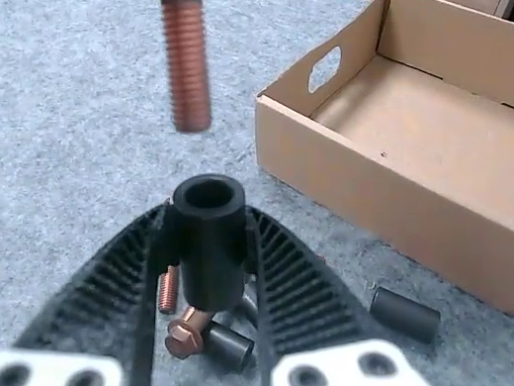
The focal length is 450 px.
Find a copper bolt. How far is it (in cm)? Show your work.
Location: (184, 341)
Endpoints: (168, 326), (201, 337)
Apparent size = √((201 - 168)² + (337 - 326)²) = 35 px
Physical size ≈ 1.9 cm
Depth = focal length × physical size / apparent size = 450 × 1.9 / 35 = 24.4 cm
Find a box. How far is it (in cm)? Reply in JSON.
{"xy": [428, 144], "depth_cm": 33.4}
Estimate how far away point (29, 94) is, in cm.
42.2
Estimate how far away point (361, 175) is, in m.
0.258
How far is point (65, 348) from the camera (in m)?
0.082
